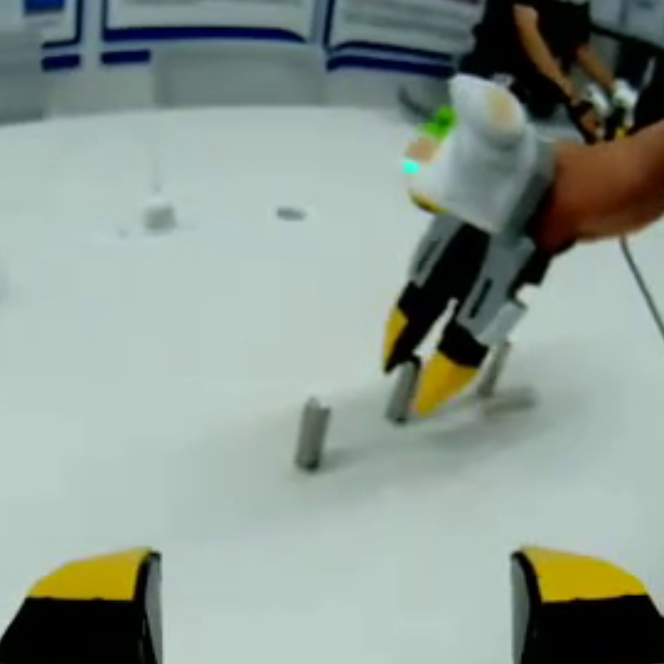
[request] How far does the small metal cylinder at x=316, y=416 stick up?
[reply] 5.3 cm
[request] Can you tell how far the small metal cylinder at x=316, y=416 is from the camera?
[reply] 30.0 cm
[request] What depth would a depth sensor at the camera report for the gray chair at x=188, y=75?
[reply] 104.6 cm
